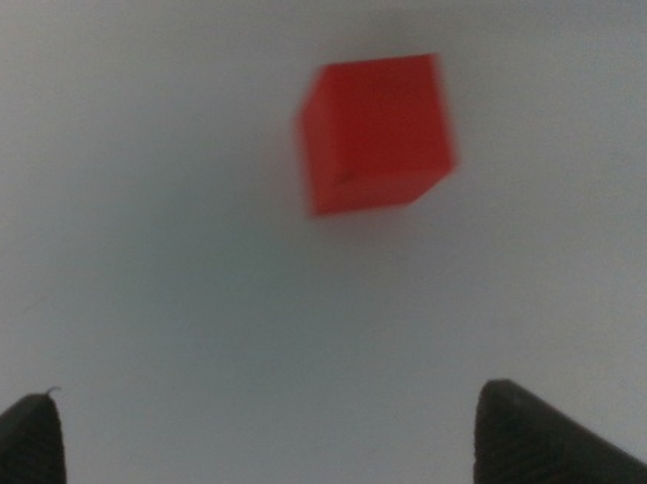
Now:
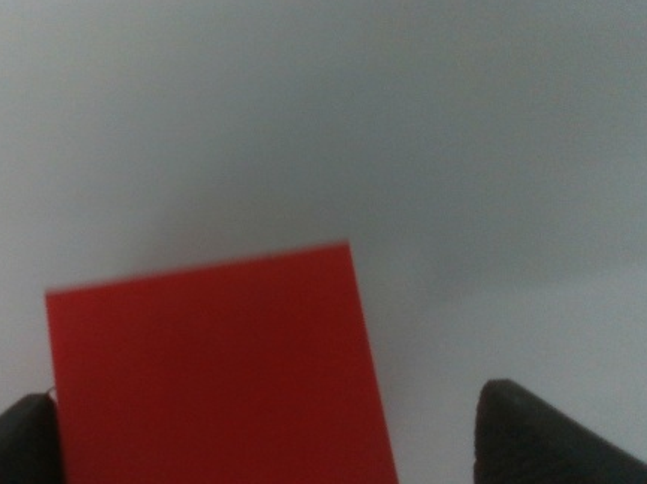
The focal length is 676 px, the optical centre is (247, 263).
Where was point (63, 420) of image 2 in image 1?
moved
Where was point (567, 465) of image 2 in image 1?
on the gripper
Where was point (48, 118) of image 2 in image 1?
[234, 25]
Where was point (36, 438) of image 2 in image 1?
on the gripper
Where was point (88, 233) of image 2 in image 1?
[258, 85]
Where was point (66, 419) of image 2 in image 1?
moved
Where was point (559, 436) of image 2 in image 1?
on the gripper
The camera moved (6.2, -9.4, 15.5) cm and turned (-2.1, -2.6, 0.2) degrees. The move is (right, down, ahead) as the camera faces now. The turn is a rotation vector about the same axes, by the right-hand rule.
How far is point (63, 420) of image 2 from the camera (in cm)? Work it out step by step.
In image 1: it moved, so can't triangulate
Depth by eye ≈ 11.2 cm
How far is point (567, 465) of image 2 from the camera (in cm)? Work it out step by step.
In image 1: it moves with the camera, so can't triangulate
Depth by eye ≈ 8.9 cm
